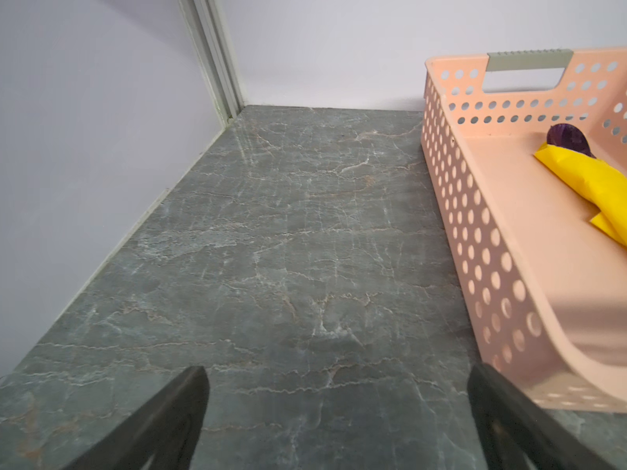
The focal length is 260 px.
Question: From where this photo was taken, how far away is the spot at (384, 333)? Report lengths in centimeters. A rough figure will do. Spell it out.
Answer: Eighteen centimetres.

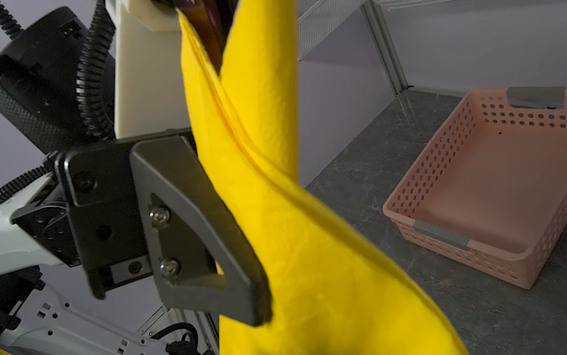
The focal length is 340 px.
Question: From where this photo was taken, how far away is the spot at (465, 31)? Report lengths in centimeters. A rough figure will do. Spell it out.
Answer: Sixty-nine centimetres.

